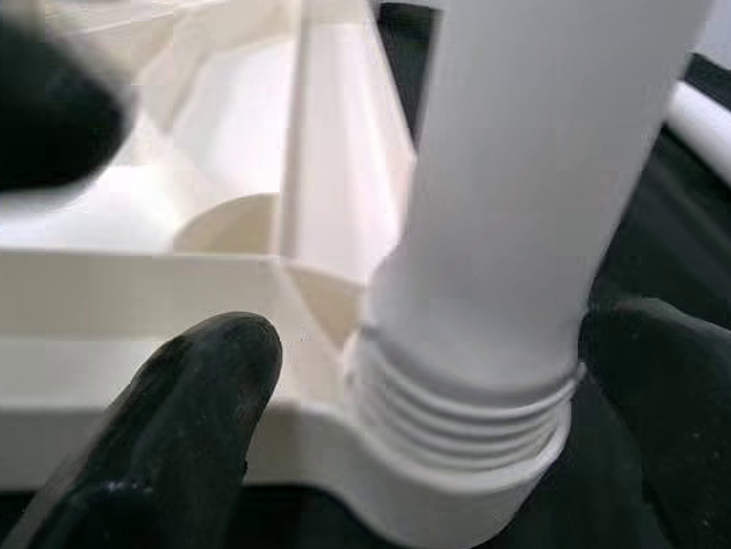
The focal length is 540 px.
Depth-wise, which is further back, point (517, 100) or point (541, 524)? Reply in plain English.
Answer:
Point (541, 524) is the farther one.
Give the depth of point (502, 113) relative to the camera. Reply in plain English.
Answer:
Close to 7.3cm.
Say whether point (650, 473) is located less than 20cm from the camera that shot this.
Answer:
yes
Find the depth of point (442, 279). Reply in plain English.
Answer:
Maybe 9.2cm.
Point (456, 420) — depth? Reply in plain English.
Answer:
About 10.0cm from the camera.
